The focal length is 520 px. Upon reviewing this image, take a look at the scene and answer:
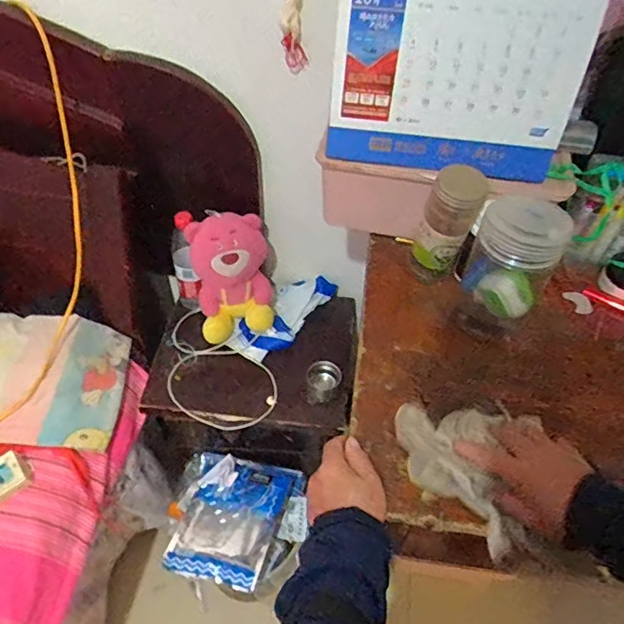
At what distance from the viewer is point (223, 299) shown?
1033mm

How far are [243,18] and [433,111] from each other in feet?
1.228

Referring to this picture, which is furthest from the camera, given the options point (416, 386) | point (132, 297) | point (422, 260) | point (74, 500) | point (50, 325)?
point (132, 297)

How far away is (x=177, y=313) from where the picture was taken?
1090 mm

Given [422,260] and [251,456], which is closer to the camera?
[422,260]

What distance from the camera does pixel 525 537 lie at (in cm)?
45.3

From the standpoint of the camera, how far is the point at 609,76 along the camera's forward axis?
681 mm

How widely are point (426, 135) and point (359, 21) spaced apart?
5.61 inches

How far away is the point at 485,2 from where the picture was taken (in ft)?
1.709

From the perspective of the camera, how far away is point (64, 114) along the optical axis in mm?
837

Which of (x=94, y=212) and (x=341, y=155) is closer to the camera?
(x=341, y=155)

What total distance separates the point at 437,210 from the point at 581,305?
0.757 feet

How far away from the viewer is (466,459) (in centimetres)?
48.7

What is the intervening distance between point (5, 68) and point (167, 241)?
0.377 m

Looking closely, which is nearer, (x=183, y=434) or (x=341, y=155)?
(x=341, y=155)

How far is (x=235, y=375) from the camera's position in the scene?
1014 millimetres

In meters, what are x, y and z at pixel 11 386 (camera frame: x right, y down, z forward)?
(-0.522, 0.130, 0.905)

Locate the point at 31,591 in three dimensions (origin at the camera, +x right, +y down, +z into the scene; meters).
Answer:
(-0.422, 0.421, 0.783)

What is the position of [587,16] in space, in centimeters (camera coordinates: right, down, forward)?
(27.1, -29.0, 51.1)

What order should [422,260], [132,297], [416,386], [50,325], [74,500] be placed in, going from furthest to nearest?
[132,297] > [50,325] > [74,500] > [422,260] > [416,386]

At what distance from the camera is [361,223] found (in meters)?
0.729

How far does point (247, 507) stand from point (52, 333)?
19.13 inches

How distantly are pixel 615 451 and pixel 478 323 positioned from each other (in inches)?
7.70
